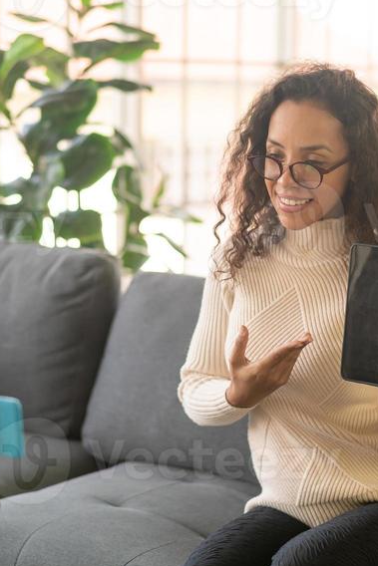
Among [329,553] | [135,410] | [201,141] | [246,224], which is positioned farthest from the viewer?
[201,141]

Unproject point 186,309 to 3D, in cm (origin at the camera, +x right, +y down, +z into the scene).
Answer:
(-1, 6, 267)

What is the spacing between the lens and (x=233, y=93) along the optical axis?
5407 millimetres

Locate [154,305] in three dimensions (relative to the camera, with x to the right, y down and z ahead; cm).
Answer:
(-8, 5, 272)

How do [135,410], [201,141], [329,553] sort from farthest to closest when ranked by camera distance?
[201,141], [135,410], [329,553]

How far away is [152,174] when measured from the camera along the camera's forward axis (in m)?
5.01

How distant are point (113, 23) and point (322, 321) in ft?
6.77

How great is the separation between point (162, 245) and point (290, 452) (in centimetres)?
325

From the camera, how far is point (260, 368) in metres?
1.79

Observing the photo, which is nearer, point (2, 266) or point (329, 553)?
point (329, 553)

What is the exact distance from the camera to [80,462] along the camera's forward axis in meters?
2.72

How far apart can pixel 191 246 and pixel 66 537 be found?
10.6 feet

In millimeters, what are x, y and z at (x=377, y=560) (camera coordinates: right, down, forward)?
(268, 395, 1737)

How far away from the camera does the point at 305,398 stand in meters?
1.93

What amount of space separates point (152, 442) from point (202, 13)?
2.98 meters

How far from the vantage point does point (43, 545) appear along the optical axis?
7.06 feet

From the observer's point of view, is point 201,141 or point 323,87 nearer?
point 323,87

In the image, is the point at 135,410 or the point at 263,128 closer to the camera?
the point at 263,128

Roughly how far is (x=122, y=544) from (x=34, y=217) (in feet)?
5.79

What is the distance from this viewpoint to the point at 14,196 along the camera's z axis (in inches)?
162

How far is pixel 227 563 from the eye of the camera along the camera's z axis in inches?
70.6

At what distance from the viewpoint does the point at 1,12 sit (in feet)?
14.0

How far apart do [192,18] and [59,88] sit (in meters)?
1.61
